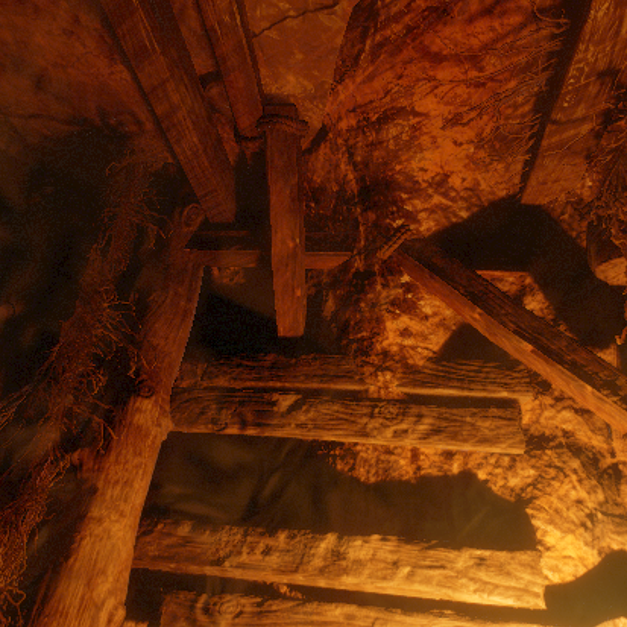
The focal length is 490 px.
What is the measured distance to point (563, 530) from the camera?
230 centimetres

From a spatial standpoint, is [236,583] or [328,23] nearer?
[328,23]

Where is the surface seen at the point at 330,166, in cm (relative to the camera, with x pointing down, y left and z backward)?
(-84, -10, -280)

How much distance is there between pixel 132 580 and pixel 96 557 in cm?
74

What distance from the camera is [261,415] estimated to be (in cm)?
275

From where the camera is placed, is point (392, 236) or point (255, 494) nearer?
point (392, 236)

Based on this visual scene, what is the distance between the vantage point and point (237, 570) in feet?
7.81

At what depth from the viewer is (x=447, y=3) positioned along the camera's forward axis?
2054mm

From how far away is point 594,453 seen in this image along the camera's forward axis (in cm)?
240

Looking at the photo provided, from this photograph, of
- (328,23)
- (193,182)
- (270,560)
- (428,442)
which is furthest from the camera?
(193,182)

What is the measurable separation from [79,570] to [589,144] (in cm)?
308

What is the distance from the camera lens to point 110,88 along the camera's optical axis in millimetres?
2751

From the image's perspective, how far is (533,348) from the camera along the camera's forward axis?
2287mm

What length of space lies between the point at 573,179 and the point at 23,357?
3508 mm

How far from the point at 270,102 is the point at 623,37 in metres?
1.62

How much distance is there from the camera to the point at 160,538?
98.5 inches

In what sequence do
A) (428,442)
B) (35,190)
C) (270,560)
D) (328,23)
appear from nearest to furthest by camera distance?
(328,23) → (270,560) → (428,442) → (35,190)

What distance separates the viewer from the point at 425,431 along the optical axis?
2572mm

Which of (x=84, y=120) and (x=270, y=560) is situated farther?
(x=84, y=120)

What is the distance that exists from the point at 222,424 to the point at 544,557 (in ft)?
5.90

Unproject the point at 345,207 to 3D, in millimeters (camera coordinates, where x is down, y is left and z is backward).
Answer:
(-617, -195, -2856)

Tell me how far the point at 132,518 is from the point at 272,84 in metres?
2.26

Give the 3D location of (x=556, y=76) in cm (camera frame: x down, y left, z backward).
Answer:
(-107, -111, -217)
